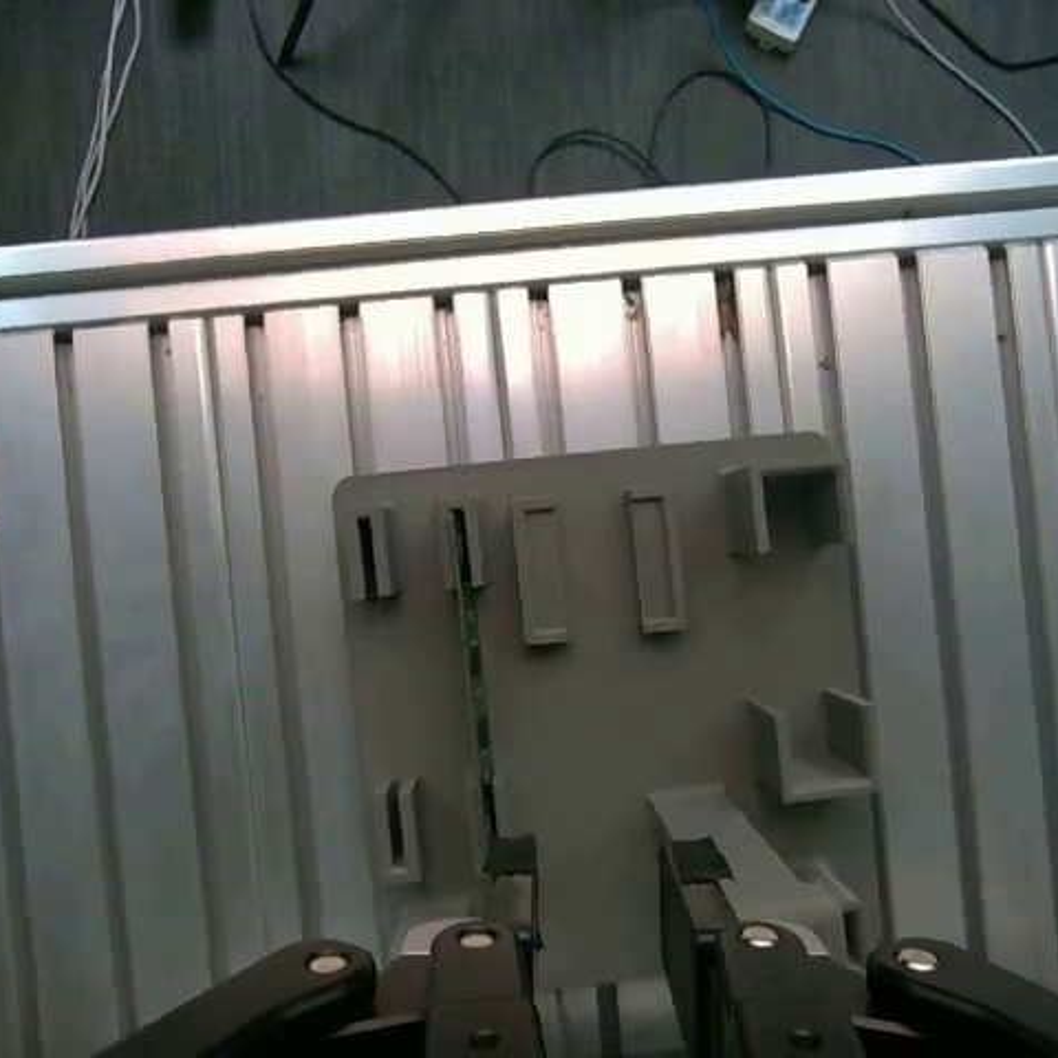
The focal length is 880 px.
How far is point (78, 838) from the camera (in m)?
0.357
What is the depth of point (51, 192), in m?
1.217
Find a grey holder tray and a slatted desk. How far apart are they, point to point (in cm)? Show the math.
Grey holder tray: at (594, 706), depth ≈ 35.8 cm
Slatted desk: at (111, 664), depth ≈ 35.9 cm
Difference in the image plane ≈ 20.0 cm
Depth difference = 35.9 − 35.8 = 0.1 cm
Straight-line distance = √(difference in the image plane² + depth difference²) = √(20.0² + 0.1²) = 20.0 cm
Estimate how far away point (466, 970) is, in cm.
10.2
